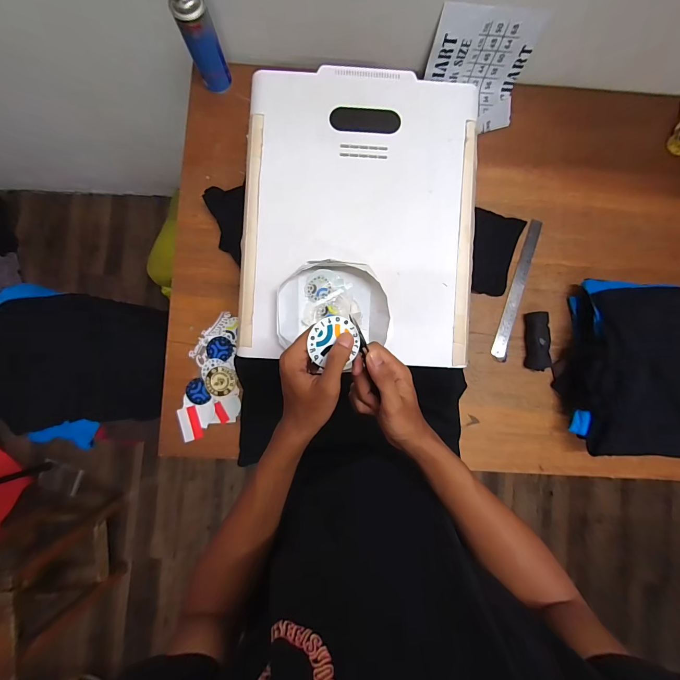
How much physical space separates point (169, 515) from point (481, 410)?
1.476 meters

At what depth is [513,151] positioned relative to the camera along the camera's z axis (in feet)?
2.411

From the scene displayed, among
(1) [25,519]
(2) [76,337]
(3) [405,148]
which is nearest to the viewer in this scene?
(3) [405,148]

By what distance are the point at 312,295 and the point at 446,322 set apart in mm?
234

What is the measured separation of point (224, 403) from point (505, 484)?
1.409 meters

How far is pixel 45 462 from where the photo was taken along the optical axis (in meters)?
1.465

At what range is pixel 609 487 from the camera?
1.489 metres

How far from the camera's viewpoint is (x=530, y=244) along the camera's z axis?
2.399ft

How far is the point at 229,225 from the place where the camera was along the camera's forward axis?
0.703 metres

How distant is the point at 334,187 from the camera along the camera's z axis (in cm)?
55.7

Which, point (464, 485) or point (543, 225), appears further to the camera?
point (543, 225)

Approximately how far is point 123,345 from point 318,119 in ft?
2.758

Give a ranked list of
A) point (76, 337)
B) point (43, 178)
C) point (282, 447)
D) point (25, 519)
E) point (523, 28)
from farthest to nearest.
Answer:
point (43, 178), point (25, 519), point (76, 337), point (523, 28), point (282, 447)

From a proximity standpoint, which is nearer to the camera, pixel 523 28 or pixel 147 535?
pixel 523 28

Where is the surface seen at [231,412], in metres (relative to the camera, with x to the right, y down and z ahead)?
(-0.238, 0.158, 0.700)

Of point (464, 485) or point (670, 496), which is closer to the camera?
point (464, 485)

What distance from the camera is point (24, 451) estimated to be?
4.696ft

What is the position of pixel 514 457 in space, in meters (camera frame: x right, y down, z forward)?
(0.390, 0.262, 0.713)

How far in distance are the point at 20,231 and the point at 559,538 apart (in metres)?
2.971

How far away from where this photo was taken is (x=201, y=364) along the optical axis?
0.702 m

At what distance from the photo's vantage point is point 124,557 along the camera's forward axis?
4.756 ft

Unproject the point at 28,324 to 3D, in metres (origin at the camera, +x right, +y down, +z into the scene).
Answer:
(-0.804, -0.041, 0.826)

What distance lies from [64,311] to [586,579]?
230.1cm
